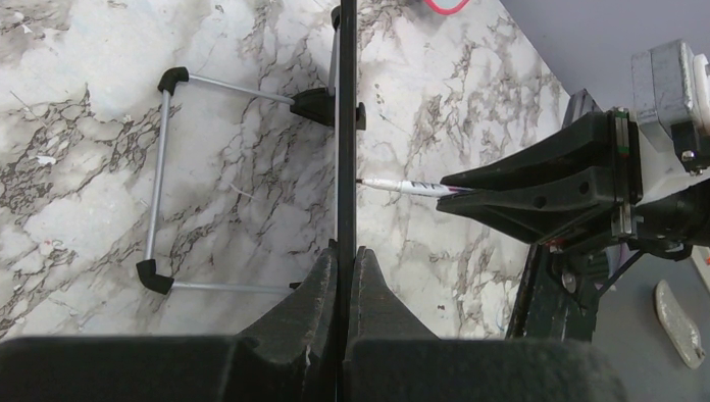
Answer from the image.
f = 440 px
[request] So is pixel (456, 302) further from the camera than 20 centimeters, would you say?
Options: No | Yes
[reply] Yes
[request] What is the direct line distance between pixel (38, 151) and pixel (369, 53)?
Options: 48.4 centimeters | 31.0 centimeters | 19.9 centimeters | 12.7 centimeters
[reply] 31.0 centimeters
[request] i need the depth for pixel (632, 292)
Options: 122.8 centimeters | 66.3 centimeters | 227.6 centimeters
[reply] 66.3 centimeters
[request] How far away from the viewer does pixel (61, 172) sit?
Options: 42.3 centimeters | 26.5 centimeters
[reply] 26.5 centimeters
